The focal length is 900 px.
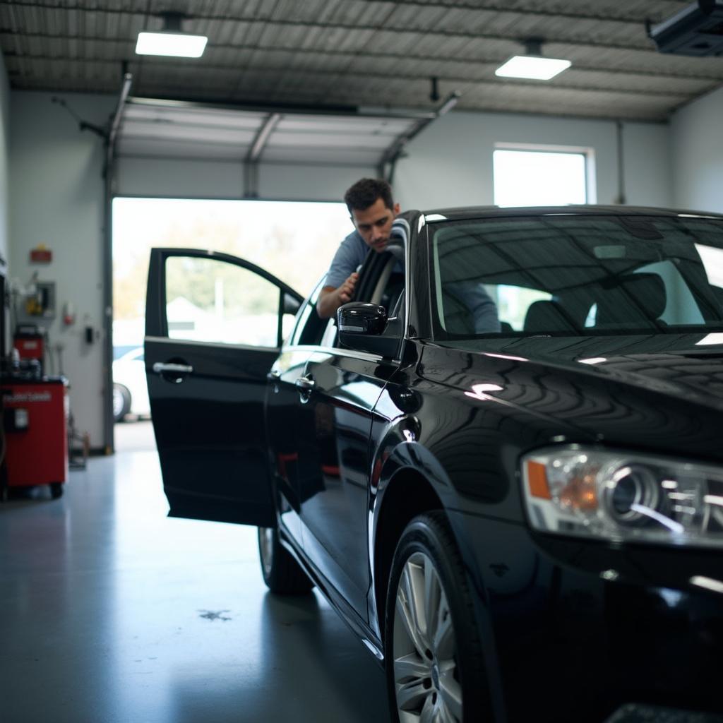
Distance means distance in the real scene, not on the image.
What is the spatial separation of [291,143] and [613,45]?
12.9ft

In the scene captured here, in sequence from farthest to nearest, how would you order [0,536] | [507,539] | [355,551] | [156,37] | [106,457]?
1. [106,457]
2. [156,37]
3. [0,536]
4. [355,551]
5. [507,539]

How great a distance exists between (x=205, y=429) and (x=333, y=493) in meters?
1.37

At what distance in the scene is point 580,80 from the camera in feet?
36.6

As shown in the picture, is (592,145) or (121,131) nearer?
(121,131)

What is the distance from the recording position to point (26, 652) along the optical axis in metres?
3.30

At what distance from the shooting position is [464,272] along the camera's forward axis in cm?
243

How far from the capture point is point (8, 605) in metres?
3.97

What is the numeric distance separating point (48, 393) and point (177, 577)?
359 cm

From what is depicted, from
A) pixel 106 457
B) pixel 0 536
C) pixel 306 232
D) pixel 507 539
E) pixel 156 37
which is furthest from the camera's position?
pixel 306 232

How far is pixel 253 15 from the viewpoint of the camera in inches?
341

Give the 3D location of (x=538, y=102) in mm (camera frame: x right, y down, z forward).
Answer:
(2357, -3449, 12016)

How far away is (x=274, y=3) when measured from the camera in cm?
841

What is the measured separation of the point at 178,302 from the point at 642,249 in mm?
12057

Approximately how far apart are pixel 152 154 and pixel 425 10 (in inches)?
161

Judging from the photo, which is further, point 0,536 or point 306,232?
point 306,232

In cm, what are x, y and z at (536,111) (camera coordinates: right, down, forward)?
(241, -344, 1241)

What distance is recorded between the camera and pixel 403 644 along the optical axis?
6.38 feet

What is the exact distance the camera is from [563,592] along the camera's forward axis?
1.34m

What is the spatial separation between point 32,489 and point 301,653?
17.7ft

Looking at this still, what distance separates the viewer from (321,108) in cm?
988

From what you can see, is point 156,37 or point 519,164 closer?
point 156,37

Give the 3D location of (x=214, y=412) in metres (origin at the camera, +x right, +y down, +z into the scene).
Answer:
(-0.62, 0.22, 3.80)
